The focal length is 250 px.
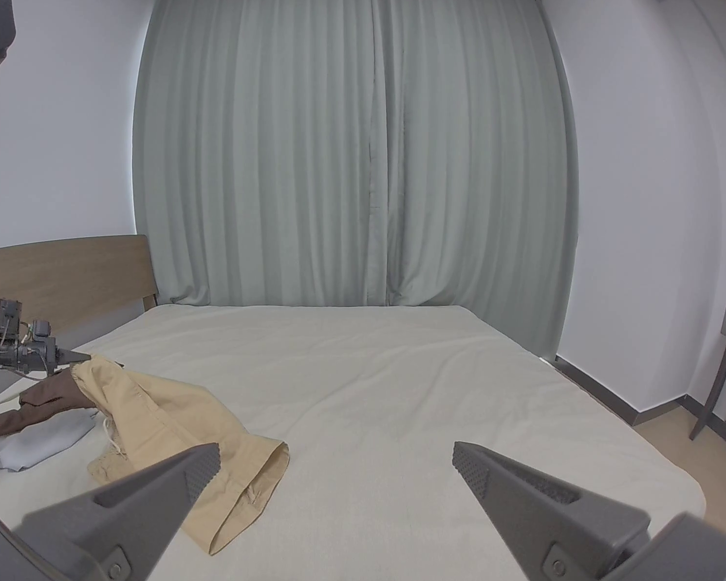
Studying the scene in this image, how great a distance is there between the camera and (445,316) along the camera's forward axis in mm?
1313

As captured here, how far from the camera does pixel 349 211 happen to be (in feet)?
4.589

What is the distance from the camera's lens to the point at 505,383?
659 millimetres

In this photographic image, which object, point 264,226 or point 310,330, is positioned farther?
point 264,226

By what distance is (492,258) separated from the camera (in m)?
1.459

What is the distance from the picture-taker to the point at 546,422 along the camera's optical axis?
473mm

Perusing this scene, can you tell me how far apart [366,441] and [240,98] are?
172.7 centimetres

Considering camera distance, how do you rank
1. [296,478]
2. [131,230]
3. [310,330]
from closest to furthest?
[296,478]
[310,330]
[131,230]

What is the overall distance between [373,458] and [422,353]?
50.2cm

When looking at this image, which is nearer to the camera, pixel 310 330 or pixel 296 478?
pixel 296 478

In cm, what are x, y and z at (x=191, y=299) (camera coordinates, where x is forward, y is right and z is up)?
(139.3, -108.7, -3.8)

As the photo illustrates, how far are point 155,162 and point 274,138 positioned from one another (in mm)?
769

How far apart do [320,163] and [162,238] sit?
1053mm

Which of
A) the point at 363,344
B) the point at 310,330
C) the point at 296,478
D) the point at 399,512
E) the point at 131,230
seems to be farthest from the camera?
the point at 131,230

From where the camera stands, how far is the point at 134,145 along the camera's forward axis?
1107mm

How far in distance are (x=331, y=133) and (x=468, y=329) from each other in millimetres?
1243

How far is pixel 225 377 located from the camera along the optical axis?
62.6cm

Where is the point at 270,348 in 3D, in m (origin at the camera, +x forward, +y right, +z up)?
(0.843, -0.326, -0.205)

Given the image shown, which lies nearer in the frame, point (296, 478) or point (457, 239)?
point (296, 478)

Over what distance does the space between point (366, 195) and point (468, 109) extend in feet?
2.623

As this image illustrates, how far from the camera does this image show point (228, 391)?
22.16 inches

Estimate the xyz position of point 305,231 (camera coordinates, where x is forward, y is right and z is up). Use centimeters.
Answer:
(139.9, -32.3, 33.7)

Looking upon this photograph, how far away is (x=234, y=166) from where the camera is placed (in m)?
1.250
